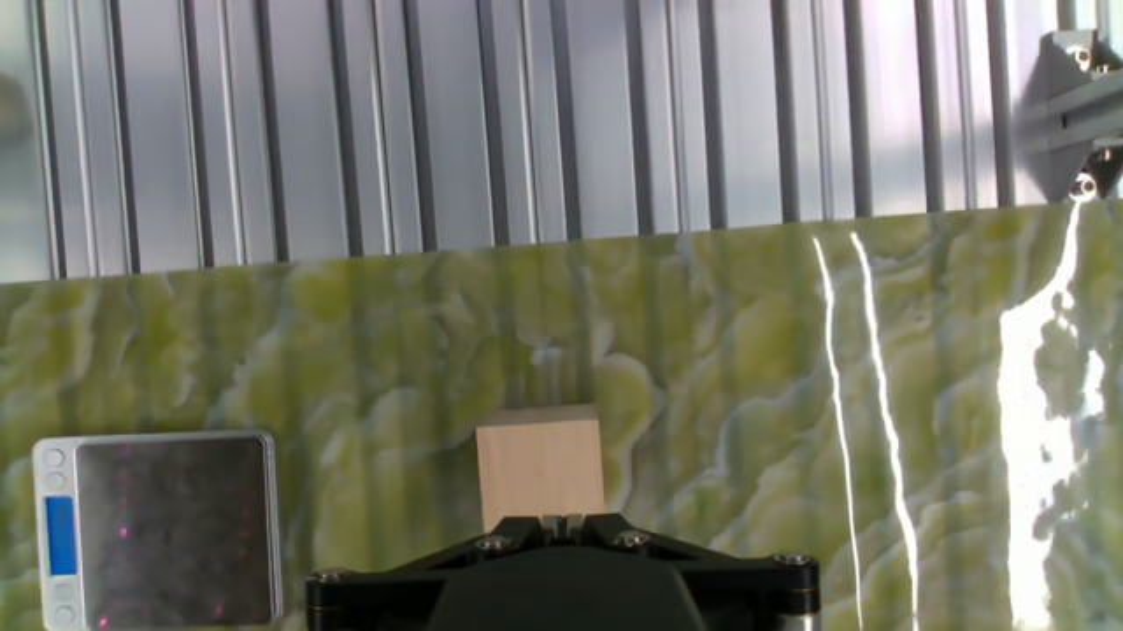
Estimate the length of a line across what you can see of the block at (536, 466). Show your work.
Real span ≈ 5.8 cm
Edge pixels: (480, 471), (600, 462)
Apparent span = √((600 − 480)² + (471 − 462)²) = 120 px
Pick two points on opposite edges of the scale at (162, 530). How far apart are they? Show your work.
Real span ≈ 12.7 cm
Edge pixels: (37, 535), (277, 526)
Apparent span = √((277 − 37)² + (535 − 526)²) = 240 px
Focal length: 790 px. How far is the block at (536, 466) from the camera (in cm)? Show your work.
Depth = focal length × real span ÷ apparent span = 790 × 5.8 ÷ 120 = 38.2 cm
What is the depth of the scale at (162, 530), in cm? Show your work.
Depth = focal length × real span ÷ apparent span = 790 × 12.7 ÷ 240 = 41.8 cm
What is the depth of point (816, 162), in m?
0.438
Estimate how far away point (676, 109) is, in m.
0.435
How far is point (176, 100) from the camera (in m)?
0.429
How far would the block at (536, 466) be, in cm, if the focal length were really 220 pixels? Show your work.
Depth = focal length × real span ÷ apparent span = 220 × 5.8 ÷ 120 = 10.6 cm
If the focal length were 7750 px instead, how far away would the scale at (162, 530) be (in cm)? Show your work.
Depth = focal length × real span ÷ apparent span = 7750 × 12.7 ÷ 240 = 410.1 cm
